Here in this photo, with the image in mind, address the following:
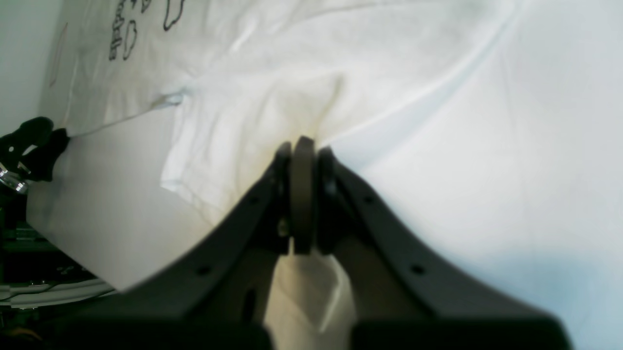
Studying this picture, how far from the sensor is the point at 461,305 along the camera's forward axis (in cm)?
5.0

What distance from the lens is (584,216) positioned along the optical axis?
8.1 centimetres

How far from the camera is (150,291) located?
53mm

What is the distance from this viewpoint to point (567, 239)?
3.29 inches

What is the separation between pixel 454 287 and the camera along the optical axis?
2.13 inches

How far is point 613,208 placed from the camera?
0.254 ft

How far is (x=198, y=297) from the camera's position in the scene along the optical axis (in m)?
0.05

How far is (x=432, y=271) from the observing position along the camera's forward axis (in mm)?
58
